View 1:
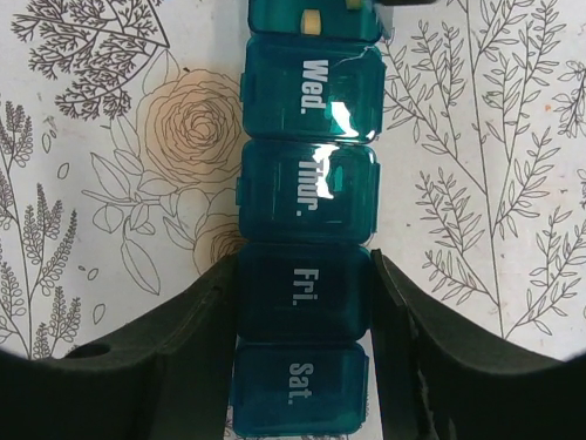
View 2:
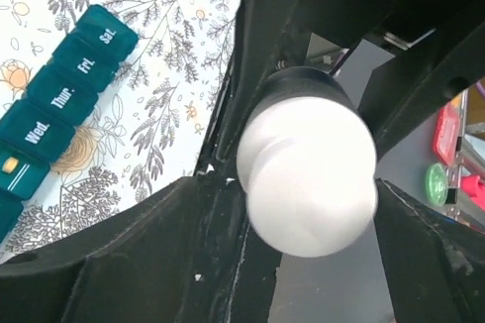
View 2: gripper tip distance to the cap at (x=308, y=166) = 0.039 m
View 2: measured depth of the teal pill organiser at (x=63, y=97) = 0.257 m
